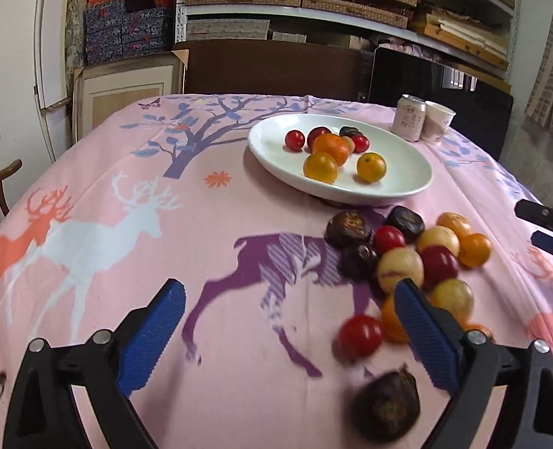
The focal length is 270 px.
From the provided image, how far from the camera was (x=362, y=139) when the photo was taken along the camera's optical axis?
1.217 feet

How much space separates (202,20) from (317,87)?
64.8 cm

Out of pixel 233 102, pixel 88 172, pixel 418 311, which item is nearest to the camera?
pixel 418 311

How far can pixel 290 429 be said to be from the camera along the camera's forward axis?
0.383 ft

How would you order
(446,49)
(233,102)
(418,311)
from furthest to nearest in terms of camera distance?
1. (446,49)
2. (233,102)
3. (418,311)

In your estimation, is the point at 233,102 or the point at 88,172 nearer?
the point at 88,172

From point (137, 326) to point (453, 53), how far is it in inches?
63.83

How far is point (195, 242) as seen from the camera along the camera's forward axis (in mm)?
226

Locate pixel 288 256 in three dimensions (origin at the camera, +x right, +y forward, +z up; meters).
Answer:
(0.010, 0.222, -0.027)

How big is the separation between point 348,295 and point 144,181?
0.26m

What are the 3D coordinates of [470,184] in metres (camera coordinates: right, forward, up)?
(0.320, 0.351, 0.063)

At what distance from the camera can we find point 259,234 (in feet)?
0.79

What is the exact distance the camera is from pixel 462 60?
997mm

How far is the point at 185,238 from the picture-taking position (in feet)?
0.75

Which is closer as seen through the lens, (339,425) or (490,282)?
(339,425)

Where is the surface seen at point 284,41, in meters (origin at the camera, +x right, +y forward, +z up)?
(0.027, 0.983, 0.814)

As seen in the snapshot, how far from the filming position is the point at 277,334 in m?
0.17

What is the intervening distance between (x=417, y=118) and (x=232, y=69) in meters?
0.91

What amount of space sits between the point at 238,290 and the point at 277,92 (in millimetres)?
1119

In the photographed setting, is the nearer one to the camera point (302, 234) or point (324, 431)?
point (324, 431)

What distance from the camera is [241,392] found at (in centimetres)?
13.4

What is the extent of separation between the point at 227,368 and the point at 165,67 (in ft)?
4.06

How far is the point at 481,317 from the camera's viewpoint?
6.73 inches
